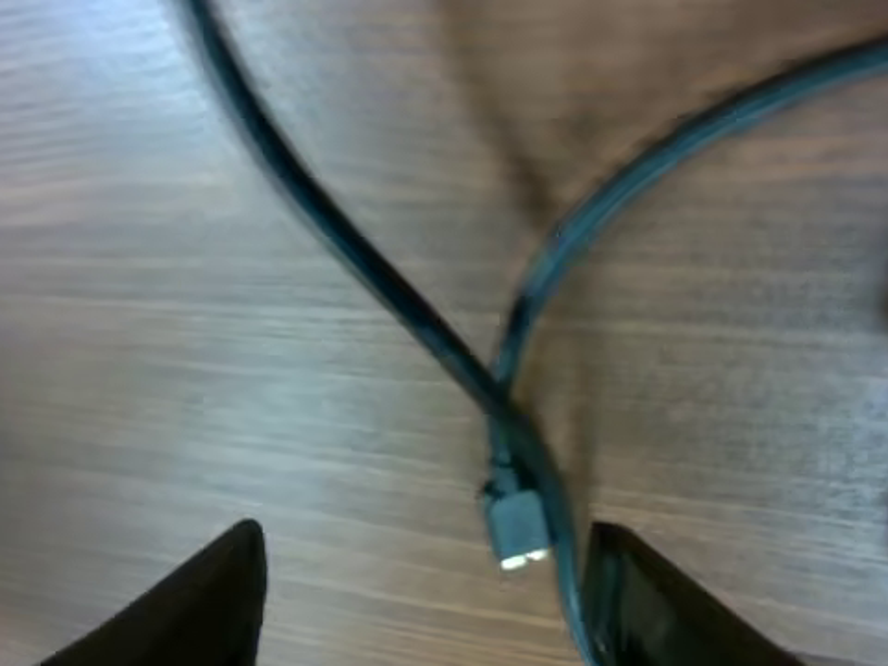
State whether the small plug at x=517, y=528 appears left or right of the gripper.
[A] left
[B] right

[B] right

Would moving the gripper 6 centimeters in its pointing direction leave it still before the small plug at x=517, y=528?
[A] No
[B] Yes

[A] No

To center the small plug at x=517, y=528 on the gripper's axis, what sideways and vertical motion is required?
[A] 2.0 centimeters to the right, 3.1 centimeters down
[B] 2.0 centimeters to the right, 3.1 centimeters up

[A] 2.0 centimeters to the right, 3.1 centimeters down

